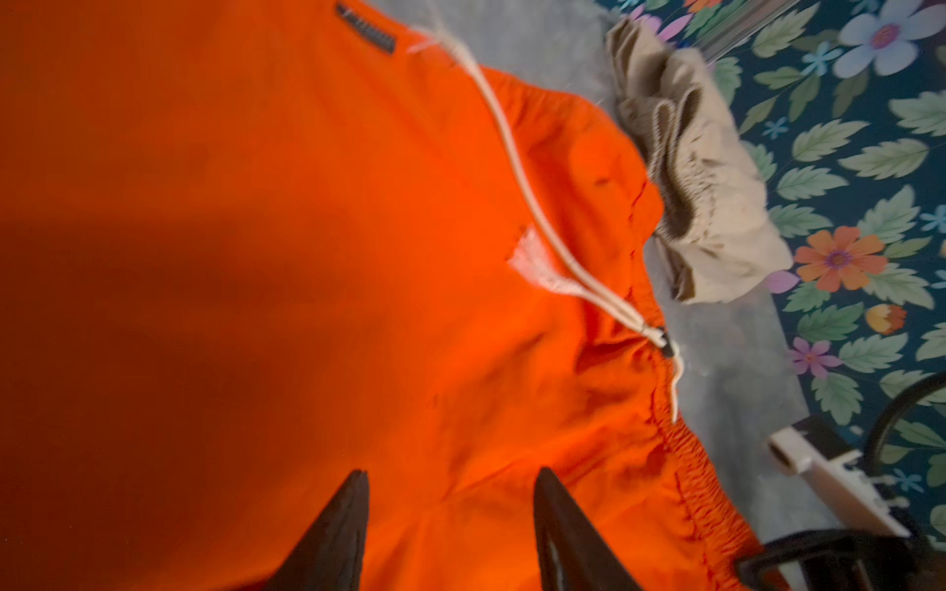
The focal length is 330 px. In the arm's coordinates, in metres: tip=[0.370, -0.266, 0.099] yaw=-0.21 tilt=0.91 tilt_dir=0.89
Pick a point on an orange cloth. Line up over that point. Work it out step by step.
Orange cloth: pixel (271, 316)
Where the gripper would land: (375, 461)
Gap right in the picture ~ -0.050 m
Gap up in the picture ~ 0.059 m
Picture right, in the arm's axes = (cos(yaw), sin(yaw)) = (cos(-0.21), sin(-0.21)) = (0.978, -0.208)
Picture up, in the arm's axes = (-sin(yaw), cos(yaw)) = (0.208, 0.978)
Move = gap right * picture right + gap up * picture up = -0.050 * (0.978, -0.208) + 0.059 * (0.208, 0.978) = (-0.037, 0.068) m
New position = tip + move = (0.370, -0.266) + (-0.037, 0.068) = (0.333, -0.198) m
Distance to move = sqrt((-0.037)**2 + 0.068**2) = 0.077 m
Lined up before moving (within 0.02 m)? 0.077 >= 0.02, so no
